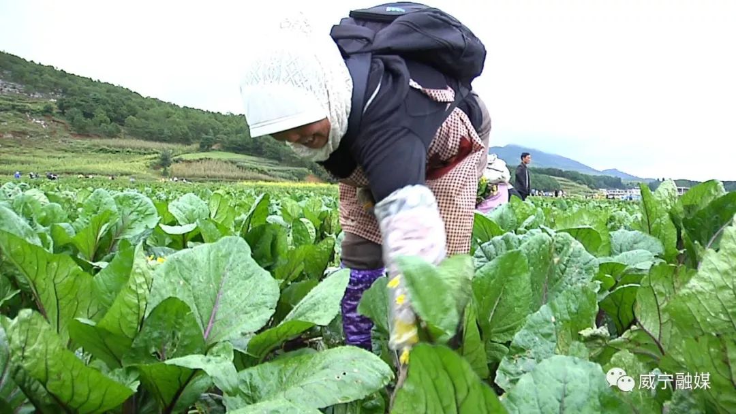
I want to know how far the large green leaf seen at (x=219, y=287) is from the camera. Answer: About 5.4 ft.
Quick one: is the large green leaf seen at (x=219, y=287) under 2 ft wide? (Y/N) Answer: Y
